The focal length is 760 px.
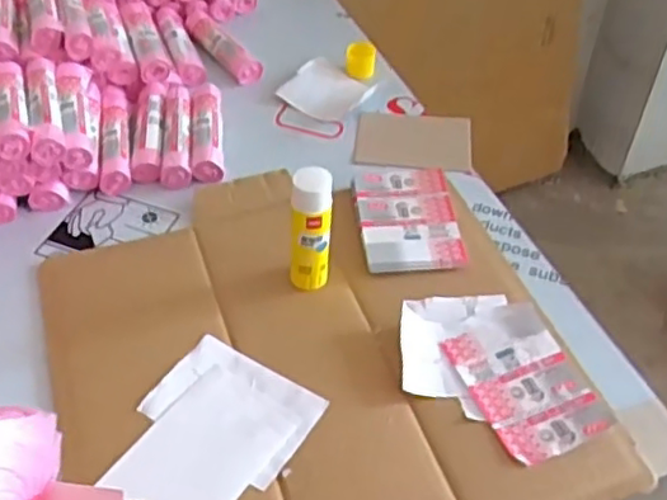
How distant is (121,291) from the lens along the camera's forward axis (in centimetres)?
59.4

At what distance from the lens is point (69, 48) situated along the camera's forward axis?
0.694m

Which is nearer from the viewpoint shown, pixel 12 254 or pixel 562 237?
pixel 12 254

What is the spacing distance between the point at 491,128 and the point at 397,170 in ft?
1.830

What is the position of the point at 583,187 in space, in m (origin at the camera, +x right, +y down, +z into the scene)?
(0.443, -0.112, 1.381)

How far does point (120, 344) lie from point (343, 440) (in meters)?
0.179

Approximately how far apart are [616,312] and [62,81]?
0.867 m

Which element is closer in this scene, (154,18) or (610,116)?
(154,18)

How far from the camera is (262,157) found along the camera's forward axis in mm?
711

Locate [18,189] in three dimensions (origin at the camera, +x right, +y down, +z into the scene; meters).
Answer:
(-0.272, -0.052, 0.647)

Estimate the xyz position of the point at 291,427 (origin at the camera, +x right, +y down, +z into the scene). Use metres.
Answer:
(-0.029, 0.121, 0.519)

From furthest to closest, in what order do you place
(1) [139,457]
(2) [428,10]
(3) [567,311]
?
(2) [428,10], (3) [567,311], (1) [139,457]

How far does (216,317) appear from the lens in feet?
1.922

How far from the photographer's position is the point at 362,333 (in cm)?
58.0

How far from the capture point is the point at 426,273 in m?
0.611

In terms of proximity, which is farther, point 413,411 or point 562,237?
point 562,237

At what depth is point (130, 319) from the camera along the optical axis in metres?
0.574

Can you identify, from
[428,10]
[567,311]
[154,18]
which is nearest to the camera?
[567,311]

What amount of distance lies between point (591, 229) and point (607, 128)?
19.0 centimetres

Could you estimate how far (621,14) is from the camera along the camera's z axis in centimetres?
126.9

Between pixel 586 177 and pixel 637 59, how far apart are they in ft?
0.748

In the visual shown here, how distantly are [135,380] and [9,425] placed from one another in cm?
38.6

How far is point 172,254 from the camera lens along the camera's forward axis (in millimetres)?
629
